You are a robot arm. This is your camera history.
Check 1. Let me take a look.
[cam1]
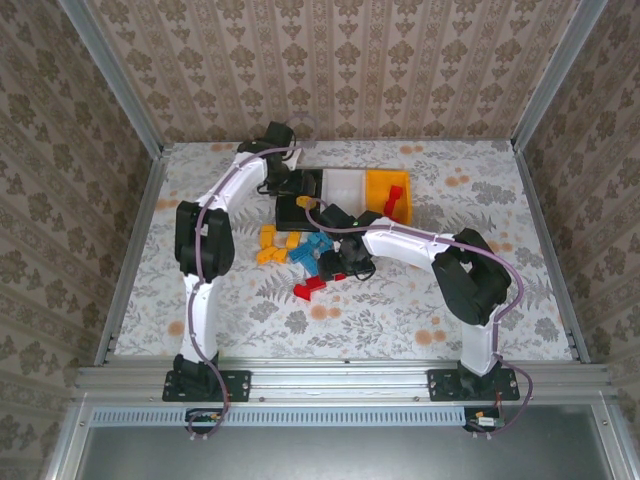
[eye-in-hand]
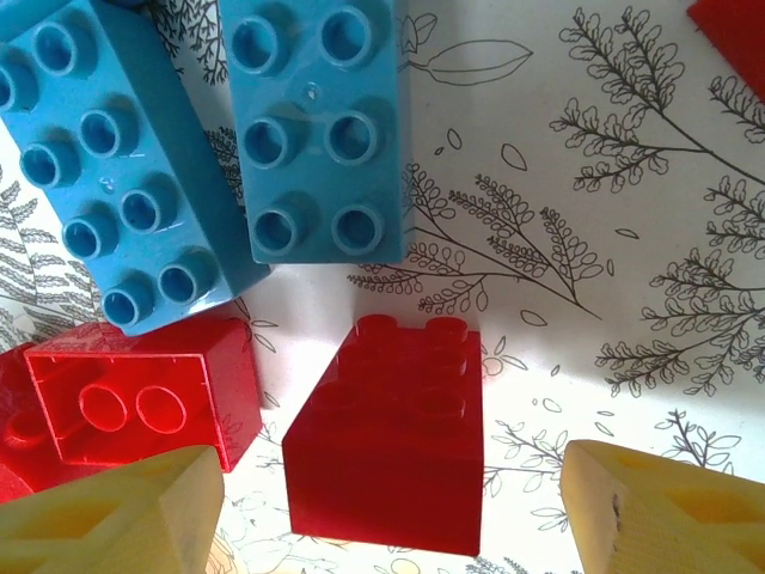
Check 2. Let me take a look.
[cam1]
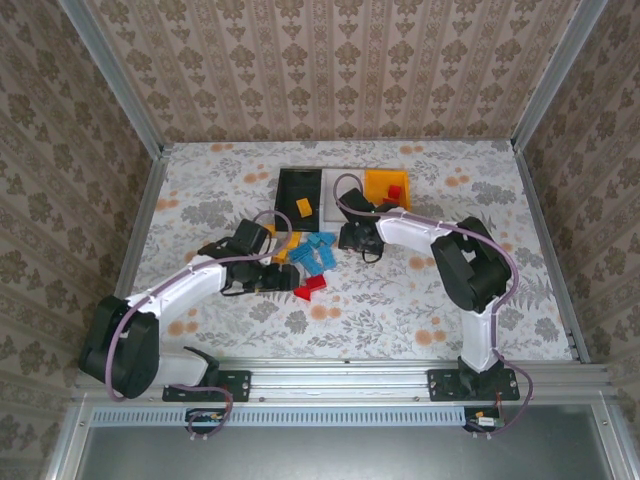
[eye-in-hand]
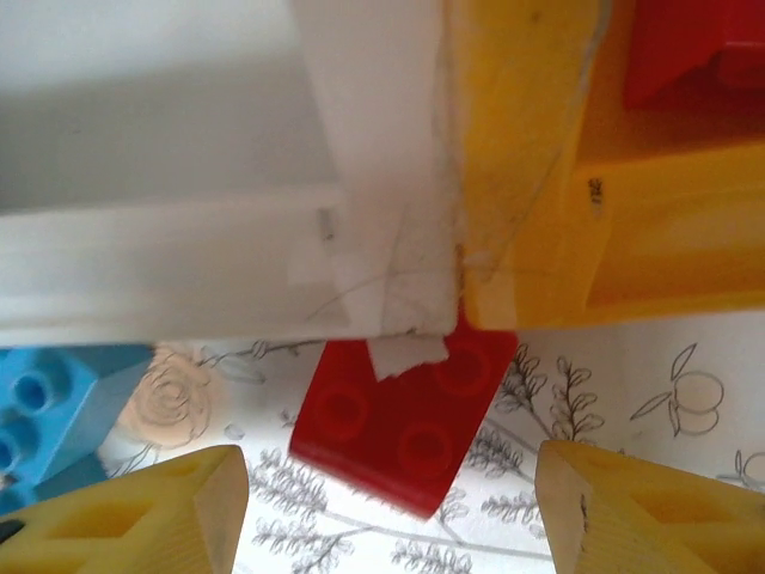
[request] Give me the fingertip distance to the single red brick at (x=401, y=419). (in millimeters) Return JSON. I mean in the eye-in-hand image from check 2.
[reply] {"value_mm": 15}
